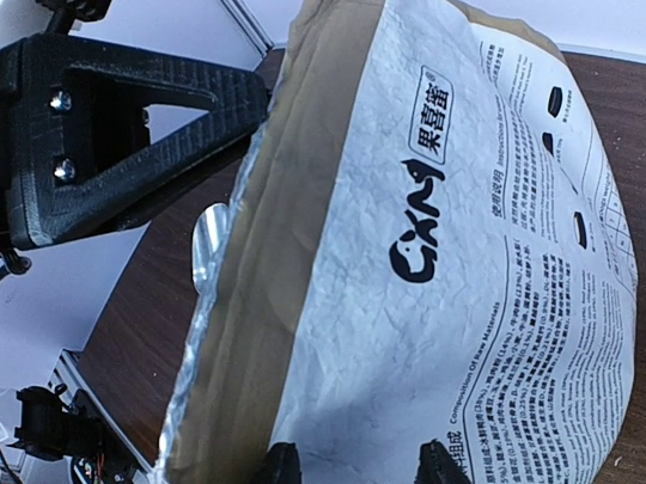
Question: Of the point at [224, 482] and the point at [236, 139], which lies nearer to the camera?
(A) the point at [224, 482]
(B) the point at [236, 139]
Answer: A

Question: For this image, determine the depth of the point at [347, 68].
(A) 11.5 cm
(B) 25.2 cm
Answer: A

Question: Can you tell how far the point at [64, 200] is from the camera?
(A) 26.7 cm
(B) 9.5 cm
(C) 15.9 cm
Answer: B

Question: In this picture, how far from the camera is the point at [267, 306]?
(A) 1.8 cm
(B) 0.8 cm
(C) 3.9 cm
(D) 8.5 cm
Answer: D

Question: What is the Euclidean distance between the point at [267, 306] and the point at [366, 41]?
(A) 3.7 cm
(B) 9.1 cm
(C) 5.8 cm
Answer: B

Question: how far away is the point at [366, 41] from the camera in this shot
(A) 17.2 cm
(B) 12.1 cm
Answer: B

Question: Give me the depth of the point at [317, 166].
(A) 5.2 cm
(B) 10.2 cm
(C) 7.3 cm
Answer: B

